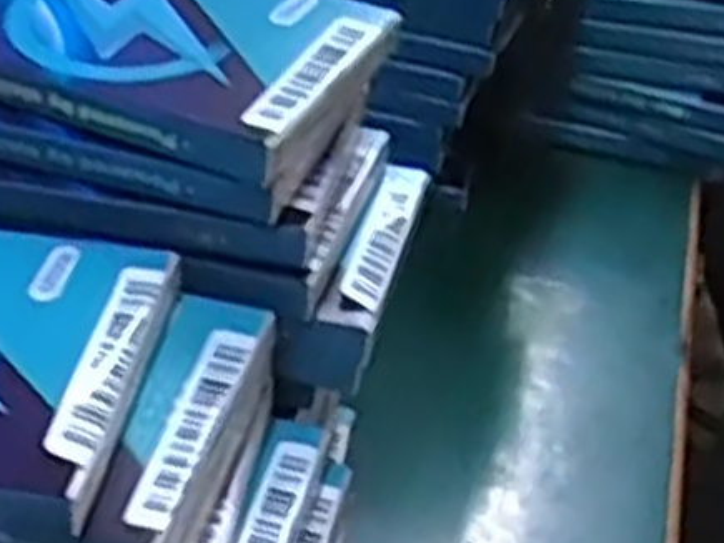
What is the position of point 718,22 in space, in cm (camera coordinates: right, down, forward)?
(16.4, -11.5, 61.6)

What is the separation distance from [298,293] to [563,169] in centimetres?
37.0

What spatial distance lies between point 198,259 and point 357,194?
58 mm

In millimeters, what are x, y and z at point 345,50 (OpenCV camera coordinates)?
(-4, -57, 340)

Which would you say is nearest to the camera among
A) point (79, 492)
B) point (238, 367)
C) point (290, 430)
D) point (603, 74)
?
point (79, 492)

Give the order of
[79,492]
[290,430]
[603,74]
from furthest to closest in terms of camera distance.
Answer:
1. [603,74]
2. [290,430]
3. [79,492]

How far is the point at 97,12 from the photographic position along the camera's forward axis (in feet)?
1.118

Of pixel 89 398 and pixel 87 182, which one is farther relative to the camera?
pixel 87 182

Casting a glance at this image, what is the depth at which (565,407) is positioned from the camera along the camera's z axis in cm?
50.6

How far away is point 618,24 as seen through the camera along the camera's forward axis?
2.059 ft

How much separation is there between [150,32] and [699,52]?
361mm

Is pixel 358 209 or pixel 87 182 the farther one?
pixel 358 209

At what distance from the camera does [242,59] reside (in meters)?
0.328

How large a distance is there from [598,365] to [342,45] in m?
0.223

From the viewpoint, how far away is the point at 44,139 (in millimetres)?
322

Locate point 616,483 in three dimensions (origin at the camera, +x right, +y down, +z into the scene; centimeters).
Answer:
(8.9, 7.4, 47.2)

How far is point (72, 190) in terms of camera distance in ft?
1.071

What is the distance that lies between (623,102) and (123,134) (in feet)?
1.242

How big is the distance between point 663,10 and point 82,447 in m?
0.432

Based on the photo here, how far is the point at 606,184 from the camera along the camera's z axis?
67.4cm

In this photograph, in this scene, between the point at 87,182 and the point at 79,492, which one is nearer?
the point at 79,492

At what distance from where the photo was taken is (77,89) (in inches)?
12.39

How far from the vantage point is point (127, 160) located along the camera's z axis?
318 millimetres
